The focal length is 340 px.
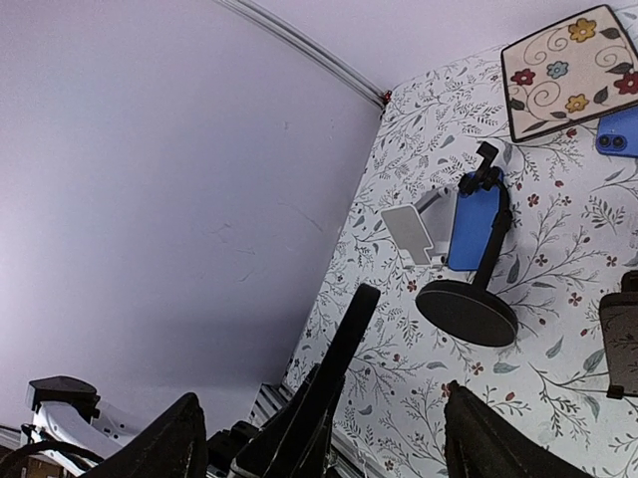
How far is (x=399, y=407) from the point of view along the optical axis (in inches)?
15.66

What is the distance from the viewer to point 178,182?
595 mm

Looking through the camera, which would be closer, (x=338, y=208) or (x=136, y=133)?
(x=136, y=133)

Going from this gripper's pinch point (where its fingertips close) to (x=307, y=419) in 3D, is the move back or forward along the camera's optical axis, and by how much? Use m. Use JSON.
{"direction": "forward", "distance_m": 0.068}

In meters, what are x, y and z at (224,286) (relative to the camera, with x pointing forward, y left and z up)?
(0.650, 0.188, -0.097)

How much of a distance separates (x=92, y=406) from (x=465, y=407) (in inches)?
17.77

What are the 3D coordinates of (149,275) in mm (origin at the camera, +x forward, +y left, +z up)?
(576, 318, -71)

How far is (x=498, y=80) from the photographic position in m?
0.467

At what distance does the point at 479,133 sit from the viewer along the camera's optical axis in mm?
468

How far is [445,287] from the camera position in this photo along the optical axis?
11.60 inches

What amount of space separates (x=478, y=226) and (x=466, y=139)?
16.5 cm

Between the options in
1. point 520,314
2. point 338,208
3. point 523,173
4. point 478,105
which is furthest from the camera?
point 338,208

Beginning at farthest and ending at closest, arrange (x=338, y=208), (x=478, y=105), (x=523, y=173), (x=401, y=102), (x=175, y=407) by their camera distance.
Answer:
(x=338, y=208) → (x=401, y=102) → (x=478, y=105) → (x=523, y=173) → (x=175, y=407)

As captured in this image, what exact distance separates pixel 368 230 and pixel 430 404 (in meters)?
0.334

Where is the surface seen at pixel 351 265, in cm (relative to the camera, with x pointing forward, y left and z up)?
(61.5, -5.7, -5.1)

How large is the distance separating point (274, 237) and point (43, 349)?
1.730ft

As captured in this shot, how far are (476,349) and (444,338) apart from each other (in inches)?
1.96

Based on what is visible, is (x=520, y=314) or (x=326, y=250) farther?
(x=326, y=250)

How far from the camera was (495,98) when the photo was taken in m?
0.461

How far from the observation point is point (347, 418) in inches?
18.13

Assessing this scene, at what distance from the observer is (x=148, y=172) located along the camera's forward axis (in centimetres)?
56.5

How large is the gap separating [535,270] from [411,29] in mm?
496

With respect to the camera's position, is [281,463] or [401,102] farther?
[401,102]

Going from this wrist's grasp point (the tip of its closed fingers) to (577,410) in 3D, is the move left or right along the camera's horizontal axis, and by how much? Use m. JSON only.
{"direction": "right", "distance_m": 0.236}

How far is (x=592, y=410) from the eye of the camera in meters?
0.210

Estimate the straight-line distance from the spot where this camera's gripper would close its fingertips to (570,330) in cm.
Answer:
30.1

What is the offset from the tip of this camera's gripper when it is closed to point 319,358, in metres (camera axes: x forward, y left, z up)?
(0.483, 0.002, -0.163)
